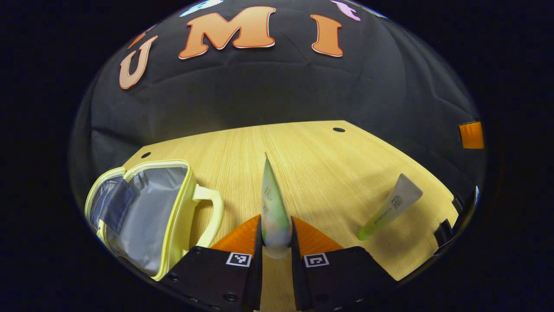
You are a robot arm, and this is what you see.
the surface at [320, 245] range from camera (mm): 80
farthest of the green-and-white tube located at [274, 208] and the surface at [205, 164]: surface at [205, 164]
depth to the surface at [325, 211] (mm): 198
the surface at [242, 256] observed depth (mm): 62
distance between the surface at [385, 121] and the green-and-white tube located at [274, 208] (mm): 963
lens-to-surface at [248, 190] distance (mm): 254
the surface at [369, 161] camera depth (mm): 323
